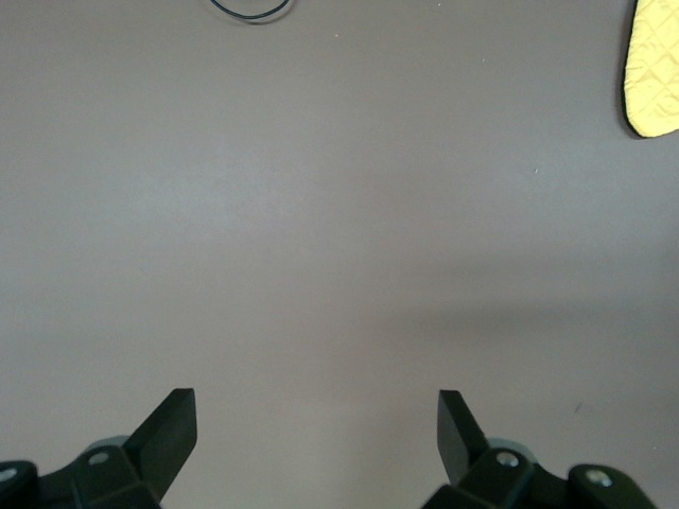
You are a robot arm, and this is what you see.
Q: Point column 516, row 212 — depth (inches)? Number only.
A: 24.3
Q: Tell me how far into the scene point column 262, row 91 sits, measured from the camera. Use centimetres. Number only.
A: 60.7
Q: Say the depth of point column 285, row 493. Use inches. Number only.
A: 25.8
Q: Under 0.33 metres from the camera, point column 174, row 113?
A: no
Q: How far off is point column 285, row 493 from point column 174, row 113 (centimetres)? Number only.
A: 61.7
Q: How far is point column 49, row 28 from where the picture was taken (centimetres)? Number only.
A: 60.2
